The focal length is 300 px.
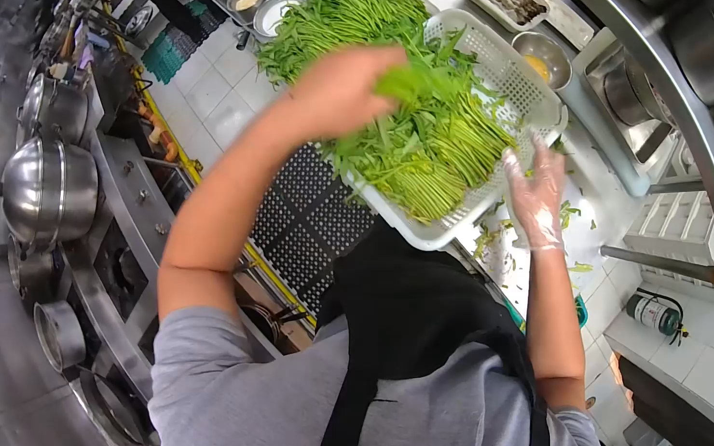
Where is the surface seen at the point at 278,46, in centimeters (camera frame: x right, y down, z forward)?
(-15.7, -35.0, 50.0)

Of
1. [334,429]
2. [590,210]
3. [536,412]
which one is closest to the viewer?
[334,429]

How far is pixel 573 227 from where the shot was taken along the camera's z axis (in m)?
0.58

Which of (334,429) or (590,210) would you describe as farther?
(590,210)

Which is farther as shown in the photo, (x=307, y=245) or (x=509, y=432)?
(x=307, y=245)

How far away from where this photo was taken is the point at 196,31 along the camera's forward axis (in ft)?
5.51

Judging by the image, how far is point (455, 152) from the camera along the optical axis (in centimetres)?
55.7

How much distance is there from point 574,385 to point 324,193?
1386 mm

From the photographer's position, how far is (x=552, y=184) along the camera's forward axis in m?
0.37

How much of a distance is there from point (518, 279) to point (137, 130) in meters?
2.81

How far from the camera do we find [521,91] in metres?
0.54

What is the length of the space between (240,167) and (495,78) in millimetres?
596

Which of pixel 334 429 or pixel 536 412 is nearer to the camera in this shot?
pixel 334 429

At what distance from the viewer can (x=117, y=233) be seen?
0.84m

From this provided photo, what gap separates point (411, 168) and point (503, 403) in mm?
426

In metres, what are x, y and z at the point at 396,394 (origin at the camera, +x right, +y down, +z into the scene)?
(0.035, 0.152, 0.231)

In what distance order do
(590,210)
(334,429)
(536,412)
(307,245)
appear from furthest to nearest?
(307,245)
(590,210)
(536,412)
(334,429)

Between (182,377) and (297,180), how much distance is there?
1438 millimetres

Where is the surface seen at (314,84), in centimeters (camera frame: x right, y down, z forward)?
(-4.0, -12.8, 25.3)

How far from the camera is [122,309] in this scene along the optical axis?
858 millimetres

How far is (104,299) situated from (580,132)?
69.51 inches

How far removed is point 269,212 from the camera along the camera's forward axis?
1.60 metres

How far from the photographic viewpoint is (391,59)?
0.865ft
